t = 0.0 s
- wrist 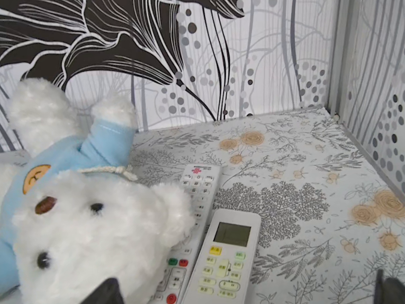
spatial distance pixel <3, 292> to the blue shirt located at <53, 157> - 4.7 inches
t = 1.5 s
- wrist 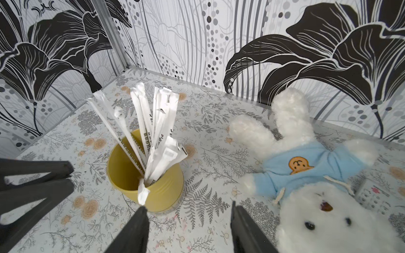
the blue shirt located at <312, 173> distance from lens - 11.5 inches
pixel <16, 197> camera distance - 4.8 inches
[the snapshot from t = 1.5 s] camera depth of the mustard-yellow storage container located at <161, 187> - 10.1 inches
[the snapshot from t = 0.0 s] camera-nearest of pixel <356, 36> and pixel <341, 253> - pixel <341, 253>
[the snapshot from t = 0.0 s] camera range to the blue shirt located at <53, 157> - 12.7 inches
